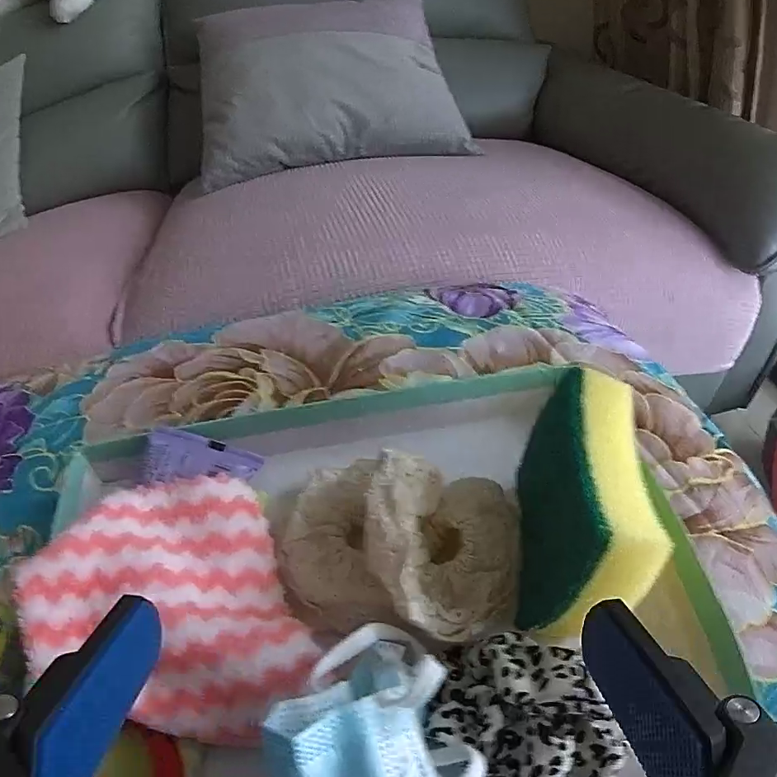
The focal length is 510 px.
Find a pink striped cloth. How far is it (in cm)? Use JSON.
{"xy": [186, 544], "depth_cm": 19.9}
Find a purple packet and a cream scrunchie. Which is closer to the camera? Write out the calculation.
Purple packet: at (176, 454), depth ≈ 24.4 cm
Cream scrunchie: at (379, 540), depth ≈ 18.2 cm
Comparison: 18.2 < 24.4
Closer to the camera: cream scrunchie
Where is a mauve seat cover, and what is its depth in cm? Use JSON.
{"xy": [525, 213], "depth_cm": 50.8}
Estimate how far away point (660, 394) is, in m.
0.296
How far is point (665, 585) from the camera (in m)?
0.199
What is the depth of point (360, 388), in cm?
31.8
